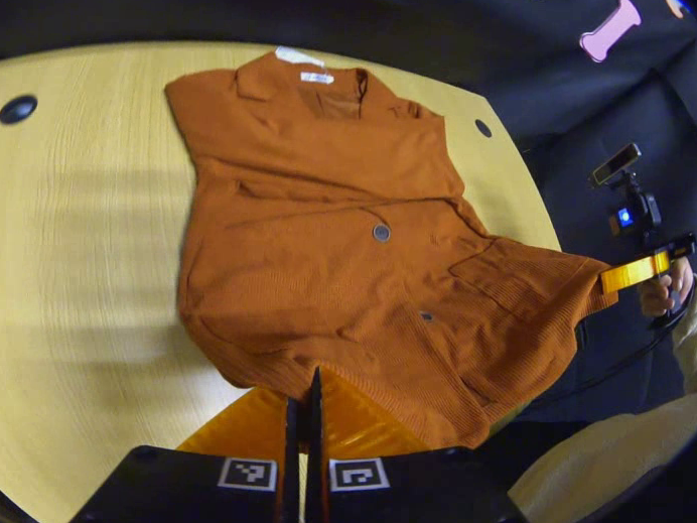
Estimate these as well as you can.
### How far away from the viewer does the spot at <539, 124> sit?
71.1 centimeters

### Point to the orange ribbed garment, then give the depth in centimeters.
<332, 227>, 31.2 centimeters

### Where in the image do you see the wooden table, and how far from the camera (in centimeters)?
<50, 257>, 19.3 centimeters

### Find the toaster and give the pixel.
No toaster in view, so I can't say.

